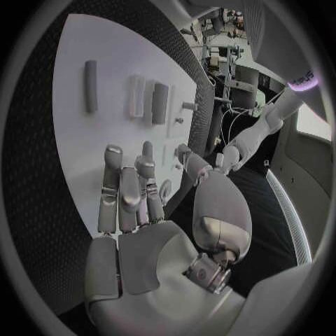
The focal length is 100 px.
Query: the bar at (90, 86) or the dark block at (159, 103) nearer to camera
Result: bar
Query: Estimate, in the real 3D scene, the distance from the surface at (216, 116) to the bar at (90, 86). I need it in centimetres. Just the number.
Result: 142.3
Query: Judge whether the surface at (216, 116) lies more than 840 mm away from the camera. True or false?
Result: true
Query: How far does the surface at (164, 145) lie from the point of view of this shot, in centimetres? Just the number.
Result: 24.3
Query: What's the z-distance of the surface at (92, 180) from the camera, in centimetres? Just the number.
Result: 11.9
